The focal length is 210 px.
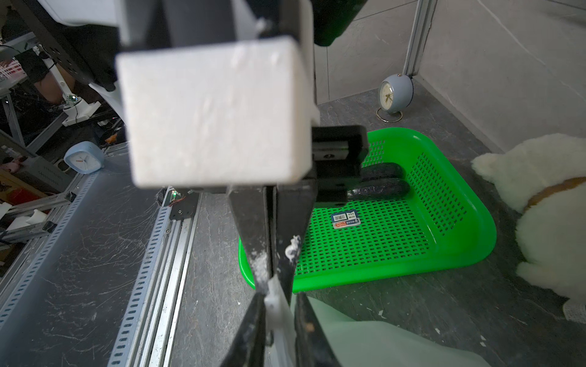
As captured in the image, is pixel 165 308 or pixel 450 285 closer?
pixel 450 285

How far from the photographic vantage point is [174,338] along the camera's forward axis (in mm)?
382

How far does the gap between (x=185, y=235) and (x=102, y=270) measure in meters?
0.22

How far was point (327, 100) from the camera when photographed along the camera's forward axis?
30.99 inches

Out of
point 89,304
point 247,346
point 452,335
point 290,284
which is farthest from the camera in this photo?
point 89,304

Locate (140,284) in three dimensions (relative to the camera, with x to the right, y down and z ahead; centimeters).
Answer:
(-31.7, 20.9, 45.9)

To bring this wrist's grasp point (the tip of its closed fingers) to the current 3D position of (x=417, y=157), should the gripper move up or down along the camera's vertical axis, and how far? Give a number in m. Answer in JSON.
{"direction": "up", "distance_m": 0.098}

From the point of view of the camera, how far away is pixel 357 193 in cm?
42.5

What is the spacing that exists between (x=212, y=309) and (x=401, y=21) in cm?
87.4

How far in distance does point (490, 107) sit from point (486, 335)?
1.450 feet

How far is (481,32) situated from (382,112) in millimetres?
238

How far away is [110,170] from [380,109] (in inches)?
37.67

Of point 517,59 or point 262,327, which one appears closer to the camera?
point 262,327

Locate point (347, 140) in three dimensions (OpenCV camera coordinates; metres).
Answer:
(0.035, -0.022, 0.111)

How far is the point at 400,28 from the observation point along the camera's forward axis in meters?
0.64

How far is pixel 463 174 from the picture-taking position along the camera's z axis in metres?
0.43

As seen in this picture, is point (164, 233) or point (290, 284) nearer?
point (290, 284)

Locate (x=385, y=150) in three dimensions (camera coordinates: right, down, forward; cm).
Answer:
(22.3, -6.7, 44.1)

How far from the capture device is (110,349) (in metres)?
0.40

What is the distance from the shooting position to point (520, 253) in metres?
0.33

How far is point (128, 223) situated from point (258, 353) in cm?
66.3

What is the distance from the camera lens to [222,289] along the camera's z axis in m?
0.41

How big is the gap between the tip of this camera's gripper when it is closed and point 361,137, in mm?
85

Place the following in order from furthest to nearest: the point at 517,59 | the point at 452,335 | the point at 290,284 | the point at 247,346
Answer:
the point at 517,59 > the point at 452,335 > the point at 290,284 > the point at 247,346

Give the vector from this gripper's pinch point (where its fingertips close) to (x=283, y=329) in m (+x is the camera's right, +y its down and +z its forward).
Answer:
(0.000, 0.011, -0.003)

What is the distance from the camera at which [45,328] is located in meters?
0.45

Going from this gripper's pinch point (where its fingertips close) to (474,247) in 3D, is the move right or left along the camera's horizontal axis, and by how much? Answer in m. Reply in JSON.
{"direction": "right", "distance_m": 0.252}
